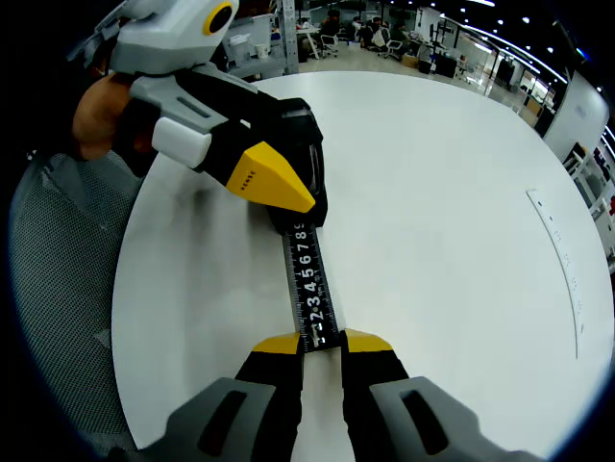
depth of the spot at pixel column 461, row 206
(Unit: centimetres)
around 17.3 centimetres
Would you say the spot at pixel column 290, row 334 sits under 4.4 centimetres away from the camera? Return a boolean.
false
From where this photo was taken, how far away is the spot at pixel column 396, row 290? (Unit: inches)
around 5.4 inches
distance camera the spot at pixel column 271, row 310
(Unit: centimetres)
around 13.5 centimetres
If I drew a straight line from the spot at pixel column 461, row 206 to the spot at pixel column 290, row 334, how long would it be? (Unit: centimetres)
around 20.1 centimetres
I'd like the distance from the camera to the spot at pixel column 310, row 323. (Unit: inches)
around 4.5 inches
